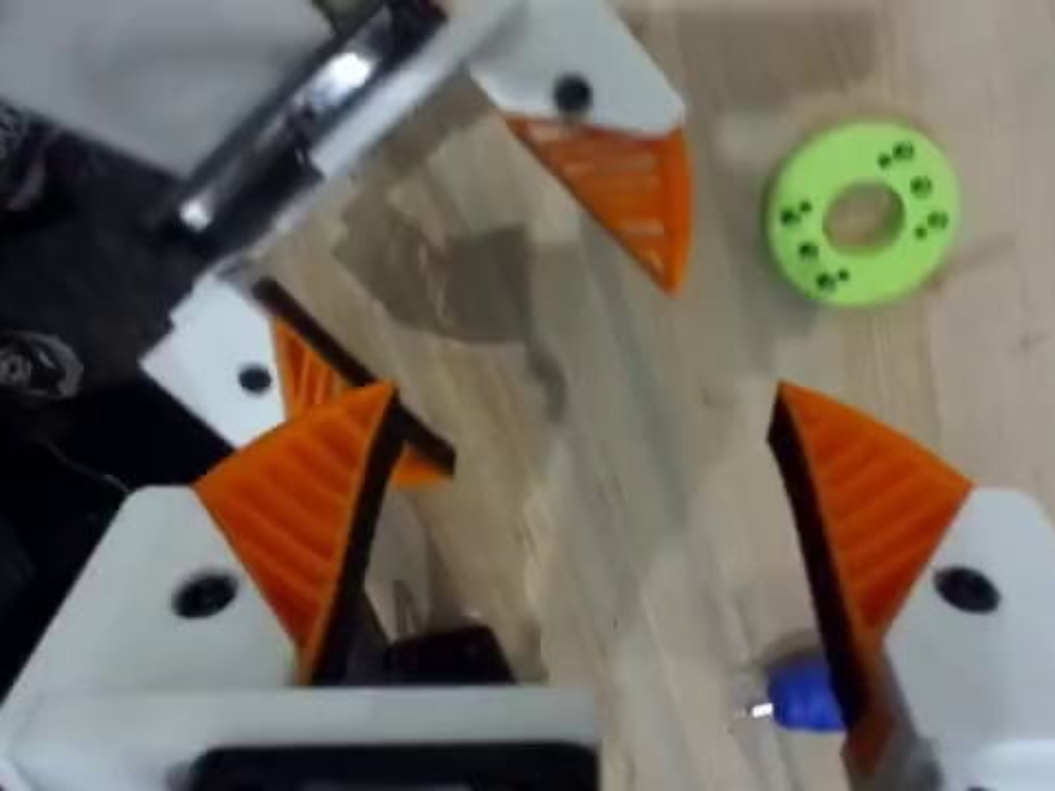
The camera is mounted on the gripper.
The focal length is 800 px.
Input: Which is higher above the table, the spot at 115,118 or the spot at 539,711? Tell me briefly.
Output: It's the spot at 539,711.
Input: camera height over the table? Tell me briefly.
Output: The camera is at 405 millimetres.
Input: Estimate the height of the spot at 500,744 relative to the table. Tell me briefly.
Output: It's 352 millimetres up.
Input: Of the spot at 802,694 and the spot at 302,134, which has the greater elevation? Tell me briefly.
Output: It's the spot at 302,134.
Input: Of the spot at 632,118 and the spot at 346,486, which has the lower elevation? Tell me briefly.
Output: It's the spot at 632,118.
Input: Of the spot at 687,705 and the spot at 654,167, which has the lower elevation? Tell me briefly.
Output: It's the spot at 687,705.
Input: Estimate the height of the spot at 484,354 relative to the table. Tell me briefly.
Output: It's 0 millimetres up.
